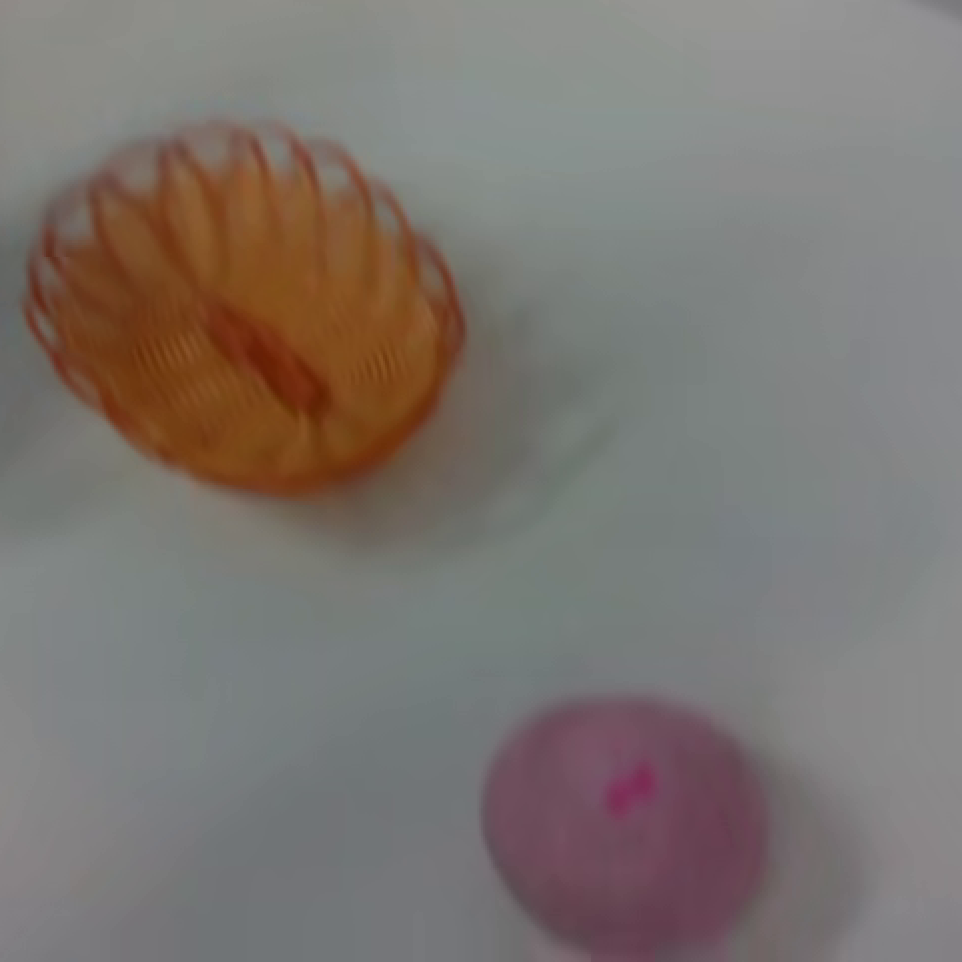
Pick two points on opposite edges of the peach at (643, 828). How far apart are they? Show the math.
Real span ≈ 6.9 cm
Endpoints: (484, 828), (768, 828)
Apparent span = 768 − 484 = 284 px
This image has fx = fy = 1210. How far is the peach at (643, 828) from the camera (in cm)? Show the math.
Depth = focal length × real span / apparent span = 1210 × 6.9 / 284 = 29.4 cm
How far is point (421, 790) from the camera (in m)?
0.339
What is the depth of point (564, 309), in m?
0.421
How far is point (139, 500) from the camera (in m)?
0.421
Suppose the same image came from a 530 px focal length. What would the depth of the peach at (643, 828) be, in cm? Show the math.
Depth = focal length × real span / apparent span = 530 × 6.9 / 284 = 12.9 cm
